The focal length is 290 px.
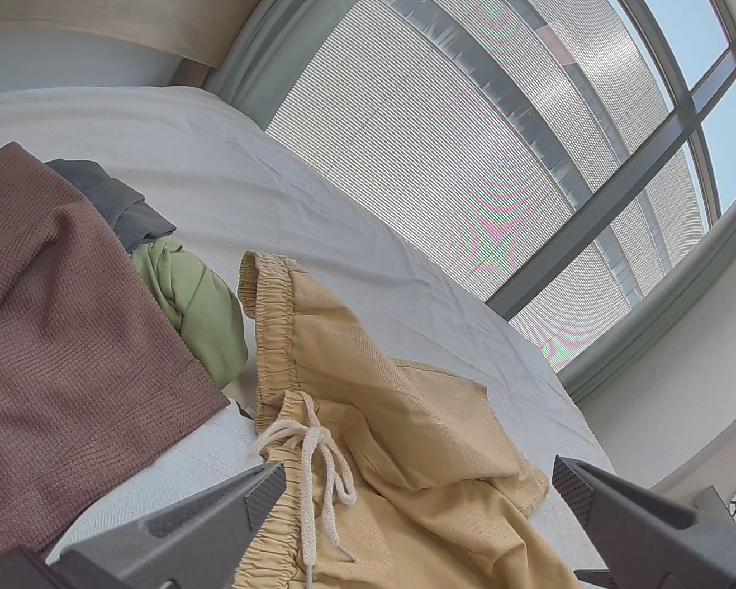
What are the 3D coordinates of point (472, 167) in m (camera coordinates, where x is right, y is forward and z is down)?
(0.424, 1.122, -0.545)

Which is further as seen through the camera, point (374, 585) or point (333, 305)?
point (333, 305)

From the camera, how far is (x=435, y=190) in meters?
1.171

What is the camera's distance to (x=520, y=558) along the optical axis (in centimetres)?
17.5

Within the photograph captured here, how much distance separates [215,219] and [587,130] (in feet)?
5.062

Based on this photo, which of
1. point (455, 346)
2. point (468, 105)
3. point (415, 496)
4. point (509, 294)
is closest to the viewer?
point (415, 496)

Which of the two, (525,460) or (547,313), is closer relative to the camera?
(525,460)

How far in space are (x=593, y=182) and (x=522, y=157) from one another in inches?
18.35

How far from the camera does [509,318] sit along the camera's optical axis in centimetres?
137.4

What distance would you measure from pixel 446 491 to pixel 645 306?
1947 millimetres

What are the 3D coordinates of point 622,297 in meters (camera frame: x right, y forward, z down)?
(1.557, 1.371, -0.015)

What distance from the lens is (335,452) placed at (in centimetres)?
17.9

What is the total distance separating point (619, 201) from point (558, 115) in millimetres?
518

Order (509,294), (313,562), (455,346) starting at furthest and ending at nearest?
(509,294) → (455,346) → (313,562)

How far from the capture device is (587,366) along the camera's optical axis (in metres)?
1.453

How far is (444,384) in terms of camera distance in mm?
423

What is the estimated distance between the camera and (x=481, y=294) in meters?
1.455

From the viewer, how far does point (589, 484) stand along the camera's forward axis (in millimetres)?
56

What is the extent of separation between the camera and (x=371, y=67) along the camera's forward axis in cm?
92.2

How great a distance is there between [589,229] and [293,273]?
4.841ft

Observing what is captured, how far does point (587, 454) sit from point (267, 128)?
61.37 inches

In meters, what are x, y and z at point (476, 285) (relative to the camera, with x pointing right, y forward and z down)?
(0.558, 1.424, -0.053)

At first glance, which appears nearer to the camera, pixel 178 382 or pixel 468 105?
pixel 178 382
